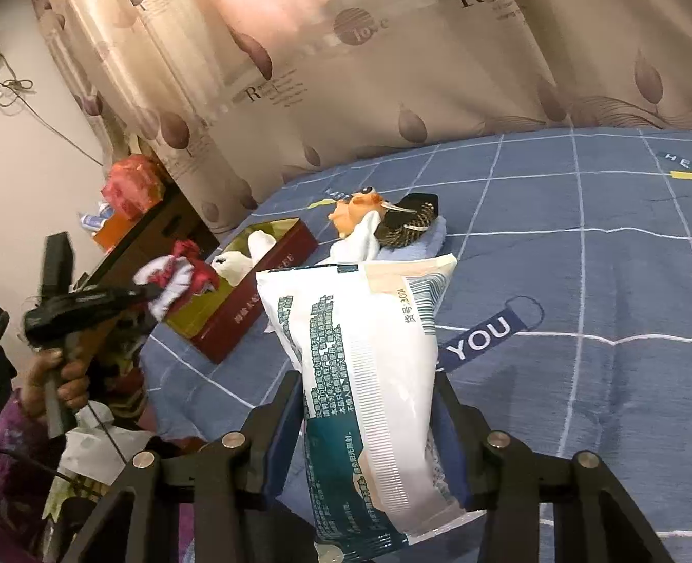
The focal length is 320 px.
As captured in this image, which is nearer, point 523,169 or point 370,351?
point 370,351

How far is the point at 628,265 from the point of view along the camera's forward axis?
0.183 m

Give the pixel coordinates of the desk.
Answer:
(650, 309)

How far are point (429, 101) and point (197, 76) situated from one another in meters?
0.602

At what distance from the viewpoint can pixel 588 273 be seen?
0.662 feet

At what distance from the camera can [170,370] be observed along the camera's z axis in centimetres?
42.8

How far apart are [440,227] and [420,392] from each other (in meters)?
0.265

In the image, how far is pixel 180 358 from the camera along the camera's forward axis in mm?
440

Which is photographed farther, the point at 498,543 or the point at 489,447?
the point at 489,447

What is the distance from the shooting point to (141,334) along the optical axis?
110.9 centimetres

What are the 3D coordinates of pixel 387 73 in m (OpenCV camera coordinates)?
(0.067, -0.375, 0.477)

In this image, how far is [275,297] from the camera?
131 millimetres

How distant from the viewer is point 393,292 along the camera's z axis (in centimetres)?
11.0

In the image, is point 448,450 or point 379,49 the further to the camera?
point 379,49

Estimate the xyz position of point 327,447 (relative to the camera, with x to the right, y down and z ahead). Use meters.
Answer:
(-0.006, 0.051, 0.089)

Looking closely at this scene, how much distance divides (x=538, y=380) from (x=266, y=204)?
0.741 metres

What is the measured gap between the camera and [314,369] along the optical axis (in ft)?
0.344

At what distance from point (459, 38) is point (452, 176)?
24.6 cm

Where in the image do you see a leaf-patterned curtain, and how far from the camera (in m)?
[419, 78], 0.461 m
